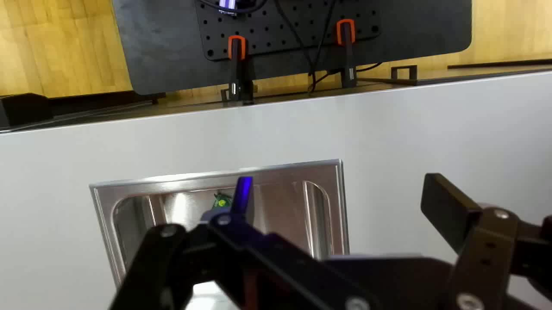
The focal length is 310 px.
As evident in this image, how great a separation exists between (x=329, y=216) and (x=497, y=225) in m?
0.50

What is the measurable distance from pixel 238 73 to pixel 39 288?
630mm

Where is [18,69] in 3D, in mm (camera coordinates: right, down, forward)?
(-1212, -384, 1465)

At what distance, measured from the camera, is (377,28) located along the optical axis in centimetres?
57.6

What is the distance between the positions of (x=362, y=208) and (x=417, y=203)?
0.10 m

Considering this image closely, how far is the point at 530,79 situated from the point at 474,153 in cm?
14.4

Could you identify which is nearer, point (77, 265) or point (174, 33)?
point (174, 33)

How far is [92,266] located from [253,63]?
531 mm

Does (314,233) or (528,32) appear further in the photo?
(528,32)

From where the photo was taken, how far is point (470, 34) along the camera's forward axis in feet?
1.91

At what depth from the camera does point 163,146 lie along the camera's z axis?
579 millimetres

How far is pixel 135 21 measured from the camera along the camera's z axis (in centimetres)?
55.9

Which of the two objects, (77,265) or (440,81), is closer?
(440,81)

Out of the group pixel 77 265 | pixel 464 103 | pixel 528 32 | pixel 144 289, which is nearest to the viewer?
pixel 144 289

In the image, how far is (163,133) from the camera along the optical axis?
22.59 inches

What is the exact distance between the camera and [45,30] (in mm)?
1416

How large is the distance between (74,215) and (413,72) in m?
0.72

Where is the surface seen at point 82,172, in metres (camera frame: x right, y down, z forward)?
(-0.375, 0.041, 0.602)

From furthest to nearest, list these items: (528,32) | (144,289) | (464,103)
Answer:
1. (528,32)
2. (464,103)
3. (144,289)

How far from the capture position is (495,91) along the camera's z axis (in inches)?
20.45

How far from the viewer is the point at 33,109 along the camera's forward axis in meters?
0.68

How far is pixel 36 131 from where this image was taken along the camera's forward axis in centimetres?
58.9

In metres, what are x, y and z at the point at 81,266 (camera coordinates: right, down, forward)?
(-0.409, 0.239, 0.654)
